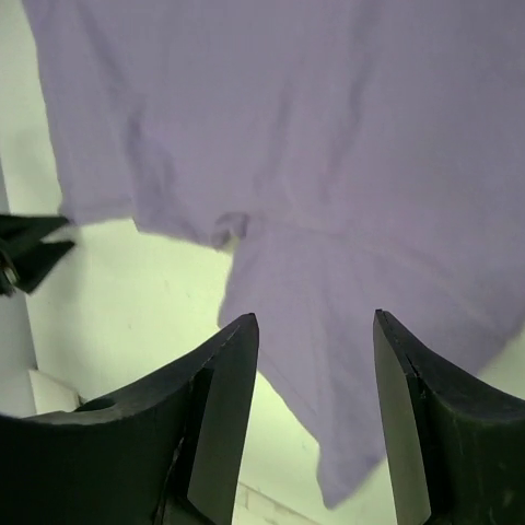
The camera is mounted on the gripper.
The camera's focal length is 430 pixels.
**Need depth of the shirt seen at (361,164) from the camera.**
273 millimetres

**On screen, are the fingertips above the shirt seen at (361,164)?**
no

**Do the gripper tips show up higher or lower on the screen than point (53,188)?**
lower

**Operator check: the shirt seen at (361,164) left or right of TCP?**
right

